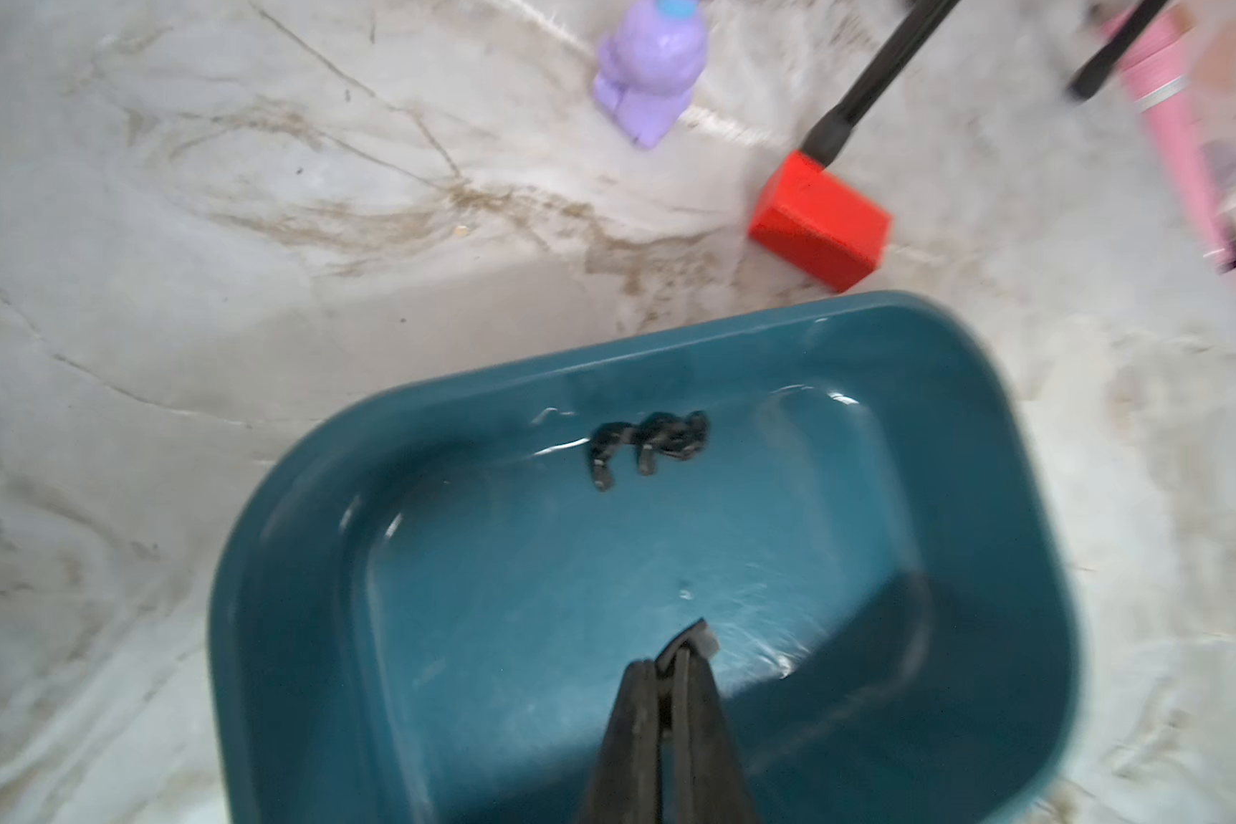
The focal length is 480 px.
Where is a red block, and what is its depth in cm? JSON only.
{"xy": [816, 222], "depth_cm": 20.7}
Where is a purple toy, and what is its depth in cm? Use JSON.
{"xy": [654, 55], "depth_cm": 17.2}
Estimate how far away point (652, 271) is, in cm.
20.9
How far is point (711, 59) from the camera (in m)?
0.234
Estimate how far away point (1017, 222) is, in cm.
28.2
